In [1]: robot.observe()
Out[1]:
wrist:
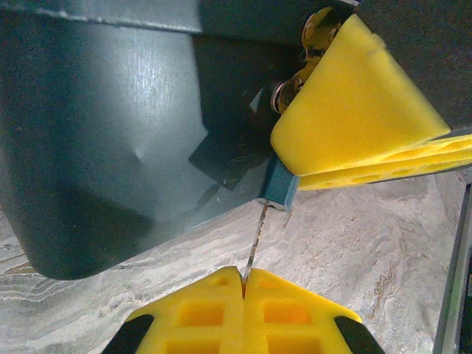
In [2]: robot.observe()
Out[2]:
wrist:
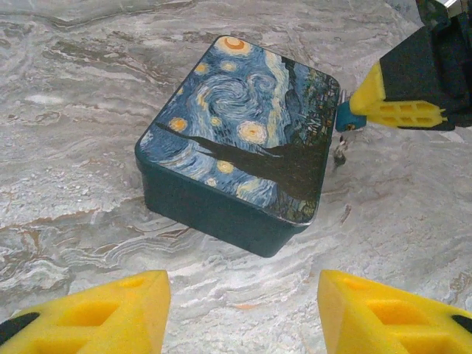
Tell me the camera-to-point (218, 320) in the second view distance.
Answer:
212mm
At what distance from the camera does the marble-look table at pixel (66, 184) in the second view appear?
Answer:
243mm
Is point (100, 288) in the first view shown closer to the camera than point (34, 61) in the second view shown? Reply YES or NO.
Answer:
YES
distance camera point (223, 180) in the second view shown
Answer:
182mm
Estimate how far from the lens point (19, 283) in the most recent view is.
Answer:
197mm
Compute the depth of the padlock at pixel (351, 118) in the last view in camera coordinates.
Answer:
228mm
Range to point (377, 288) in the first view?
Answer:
268mm
